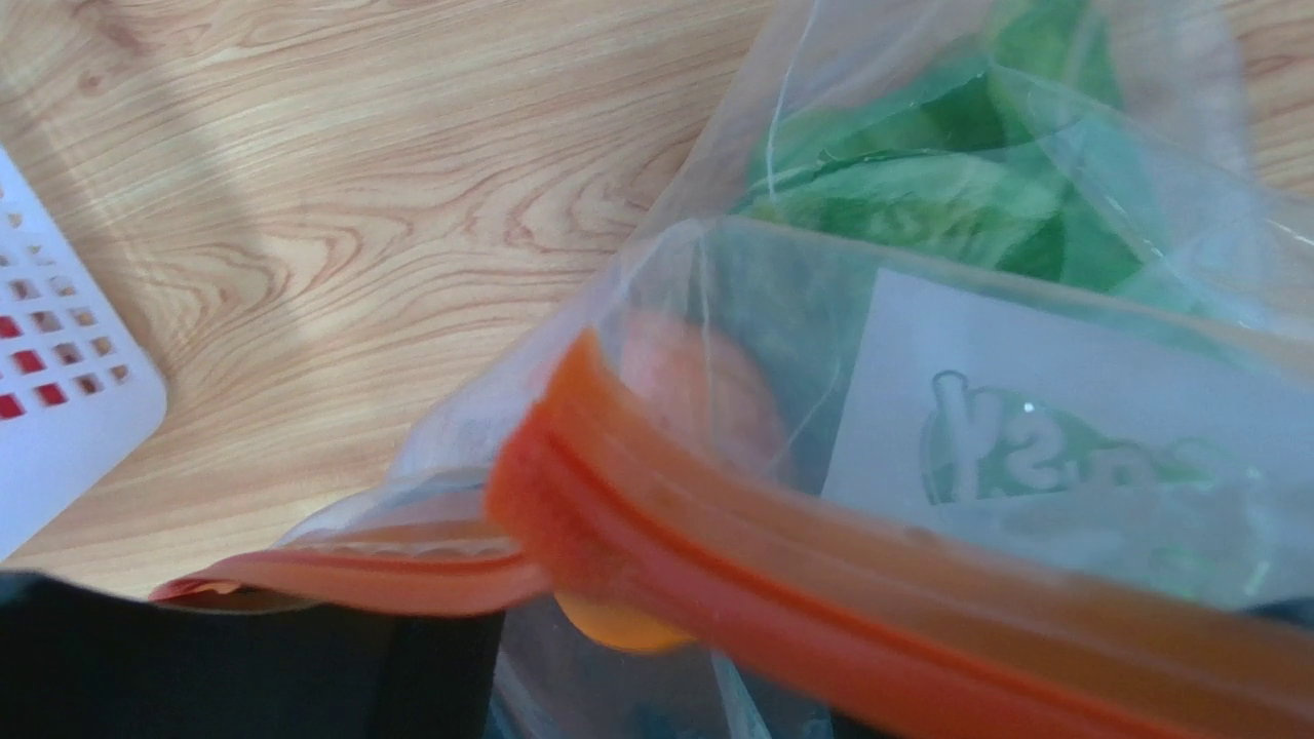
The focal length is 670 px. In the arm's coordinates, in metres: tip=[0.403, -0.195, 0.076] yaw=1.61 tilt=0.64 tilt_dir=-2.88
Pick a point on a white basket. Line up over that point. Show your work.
White basket: pixel (79, 378)
Spot straight below the gripper: (688, 404)
Gap right in the picture ≈ -0.184 m
Gap up in the picture ≈ 0.003 m
Picture right, in the arm's axes = (cos(yaw), sin(yaw)) = (cos(1.61), sin(1.61)) = (-0.039, 0.999)
Picture up, in the arm's axes = (-sin(yaw), cos(yaw)) = (-0.999, -0.039)
Move = gap right · picture right + gap up · picture up = -0.184 · (-0.039, 0.999) + 0.003 · (-0.999, -0.039) = (0.004, -0.184) m
Target = tip + move = (0.403, -0.195) + (0.004, -0.184) = (0.407, -0.379) m
Distance to move = √(0.004² + (-0.184)²) = 0.184 m
Lined up to begin with (within 0.02 m)? 0.184 ≥ 0.02, so no
